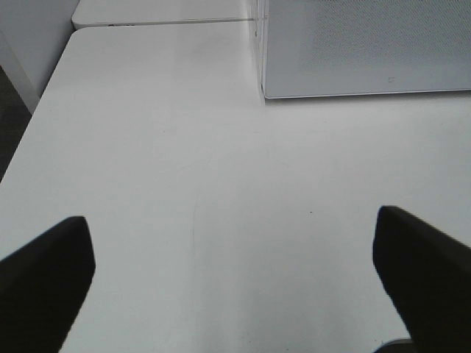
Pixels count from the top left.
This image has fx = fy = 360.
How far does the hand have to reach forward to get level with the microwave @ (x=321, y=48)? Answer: I'd say 40 cm.
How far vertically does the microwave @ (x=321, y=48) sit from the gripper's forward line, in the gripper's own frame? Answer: Jog 4 cm up.
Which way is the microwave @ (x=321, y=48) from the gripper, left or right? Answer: The answer is right.
